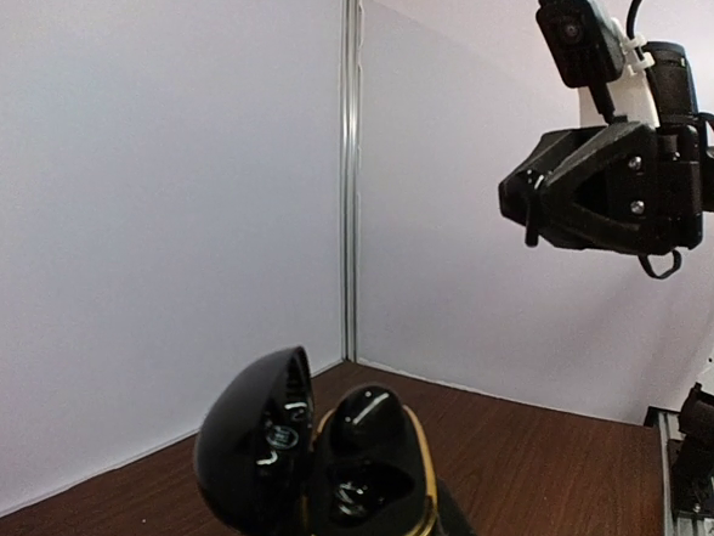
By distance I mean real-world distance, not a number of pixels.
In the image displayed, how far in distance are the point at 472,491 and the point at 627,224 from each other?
447 millimetres

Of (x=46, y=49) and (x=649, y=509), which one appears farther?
(x=46, y=49)

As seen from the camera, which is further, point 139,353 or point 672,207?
point 139,353

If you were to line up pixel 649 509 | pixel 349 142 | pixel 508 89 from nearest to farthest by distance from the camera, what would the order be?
1. pixel 649 509
2. pixel 508 89
3. pixel 349 142

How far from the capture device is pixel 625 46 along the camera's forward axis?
16.6 centimetres

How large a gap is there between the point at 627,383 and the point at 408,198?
596mm

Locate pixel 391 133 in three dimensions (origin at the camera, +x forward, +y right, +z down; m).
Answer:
(0.880, 0.076, -0.302)

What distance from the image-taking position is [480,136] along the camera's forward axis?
2.508 ft

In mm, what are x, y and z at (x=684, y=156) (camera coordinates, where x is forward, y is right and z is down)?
(152, 161, -58)

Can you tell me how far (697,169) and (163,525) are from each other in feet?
1.981

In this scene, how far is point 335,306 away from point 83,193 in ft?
2.031

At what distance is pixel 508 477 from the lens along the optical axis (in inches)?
19.62

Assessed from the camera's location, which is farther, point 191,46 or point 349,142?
point 349,142

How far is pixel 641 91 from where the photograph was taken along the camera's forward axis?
0.175 m

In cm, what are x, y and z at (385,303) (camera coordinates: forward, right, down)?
(94.3, 6.6, 8.2)

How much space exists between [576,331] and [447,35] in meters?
0.665

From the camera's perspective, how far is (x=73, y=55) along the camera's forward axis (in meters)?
0.432

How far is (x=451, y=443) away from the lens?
59.7 centimetres

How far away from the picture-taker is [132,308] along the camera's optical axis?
0.552m

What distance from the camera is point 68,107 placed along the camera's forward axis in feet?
1.455

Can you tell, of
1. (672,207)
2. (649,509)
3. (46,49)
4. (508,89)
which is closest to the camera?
(672,207)

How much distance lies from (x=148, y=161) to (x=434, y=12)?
66.9 cm

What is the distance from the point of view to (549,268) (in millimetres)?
719
